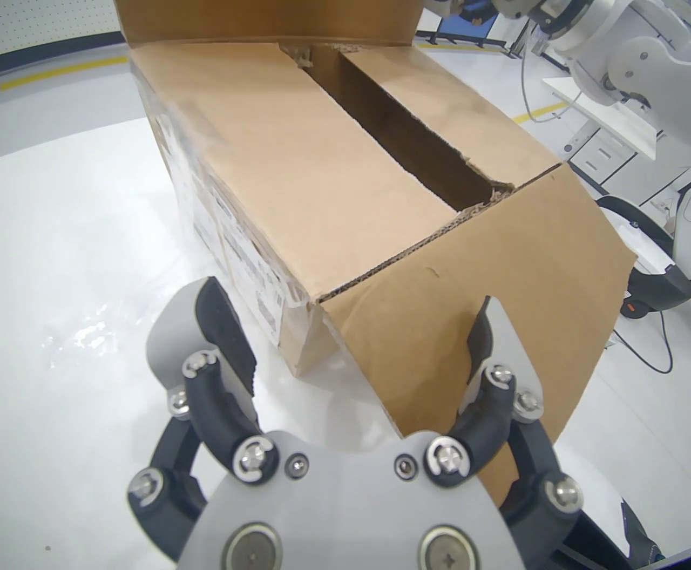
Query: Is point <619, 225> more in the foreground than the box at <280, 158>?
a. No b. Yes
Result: a.
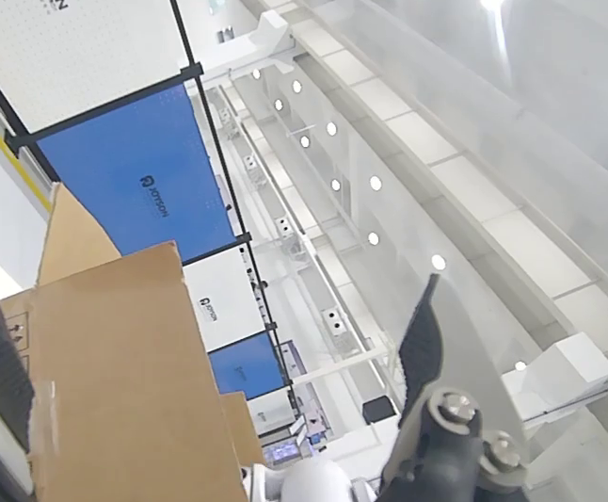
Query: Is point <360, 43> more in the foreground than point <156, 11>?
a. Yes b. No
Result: b.
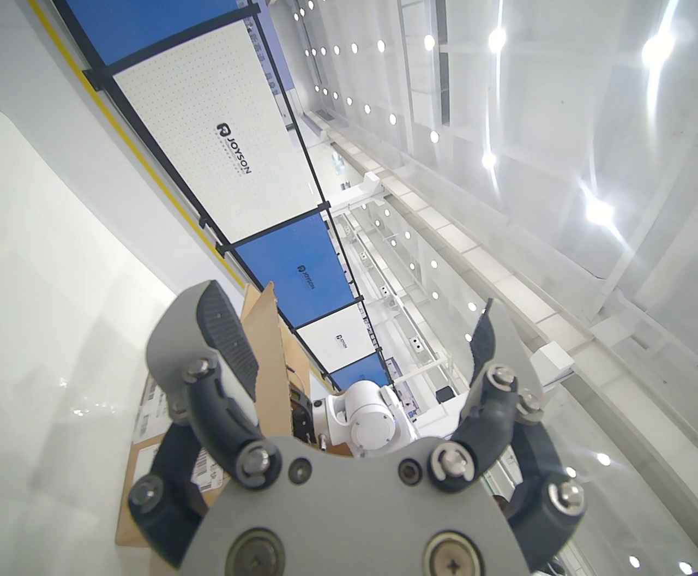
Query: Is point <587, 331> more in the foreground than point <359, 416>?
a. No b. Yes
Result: a.
